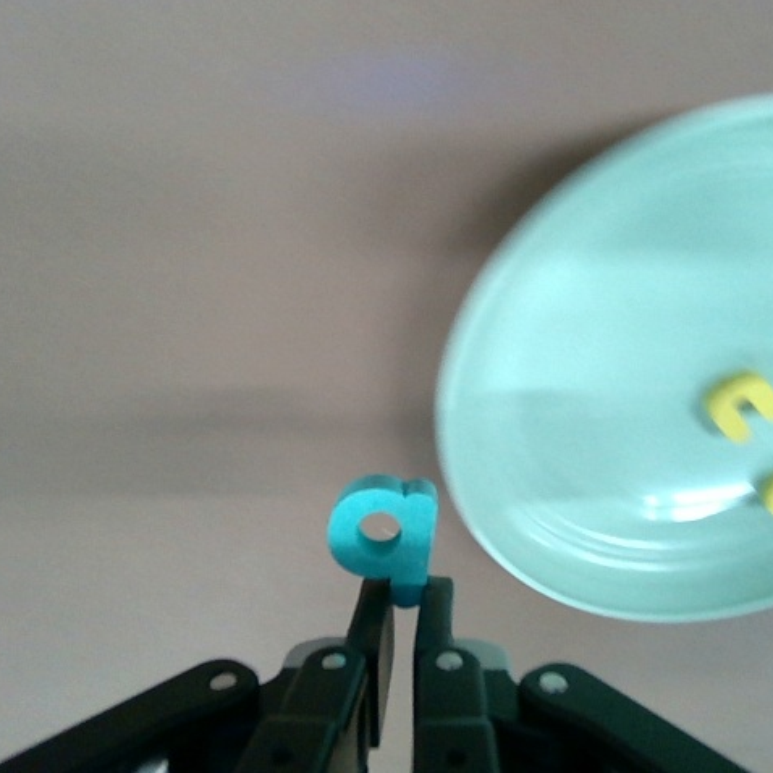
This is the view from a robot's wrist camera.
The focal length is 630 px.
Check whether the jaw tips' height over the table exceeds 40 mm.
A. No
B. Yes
B. Yes
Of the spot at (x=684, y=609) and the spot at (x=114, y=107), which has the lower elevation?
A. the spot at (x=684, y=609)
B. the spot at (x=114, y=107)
B. the spot at (x=114, y=107)
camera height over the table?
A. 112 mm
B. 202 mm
B. 202 mm
